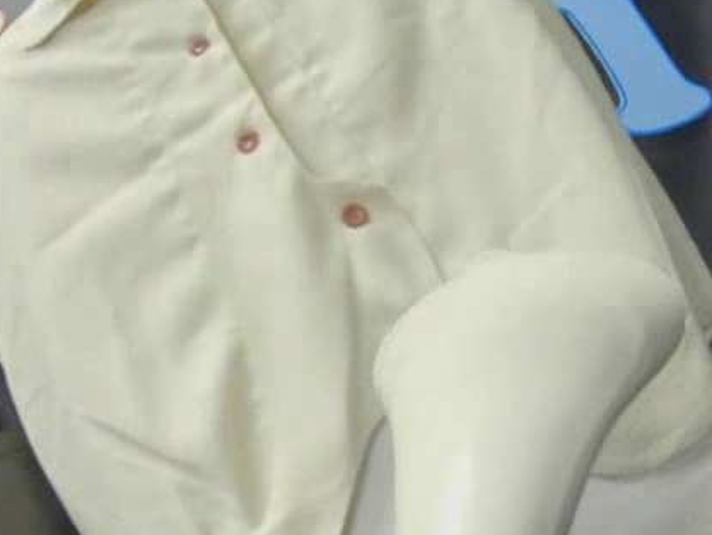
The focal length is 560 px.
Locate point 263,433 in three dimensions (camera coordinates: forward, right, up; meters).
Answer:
(0.284, -0.052, -0.097)

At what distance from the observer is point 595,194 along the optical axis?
286 millimetres

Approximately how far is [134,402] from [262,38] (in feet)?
0.860

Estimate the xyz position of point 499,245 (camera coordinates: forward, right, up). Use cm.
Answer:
(29.2, 7.5, 1.5)

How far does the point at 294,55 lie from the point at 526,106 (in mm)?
144

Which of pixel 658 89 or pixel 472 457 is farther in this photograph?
pixel 658 89

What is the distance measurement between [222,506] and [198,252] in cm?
16.1

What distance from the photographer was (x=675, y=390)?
0.262m

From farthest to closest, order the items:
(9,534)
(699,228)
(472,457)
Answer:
1. (699,228)
2. (9,534)
3. (472,457)

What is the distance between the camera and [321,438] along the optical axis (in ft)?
0.901

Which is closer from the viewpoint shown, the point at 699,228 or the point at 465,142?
the point at 465,142

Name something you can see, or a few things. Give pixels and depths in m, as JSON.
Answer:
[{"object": "pale yellow buttoned shirt", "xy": [227, 272], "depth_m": 0.302}, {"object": "cream garment steamer", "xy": [490, 511], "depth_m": 0.101}]

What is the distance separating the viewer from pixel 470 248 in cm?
29.4

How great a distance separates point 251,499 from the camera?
277 millimetres

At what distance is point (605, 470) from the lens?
0.856 ft

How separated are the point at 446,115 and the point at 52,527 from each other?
382mm

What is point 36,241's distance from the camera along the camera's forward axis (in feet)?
1.069

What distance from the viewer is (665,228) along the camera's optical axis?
0.322 meters
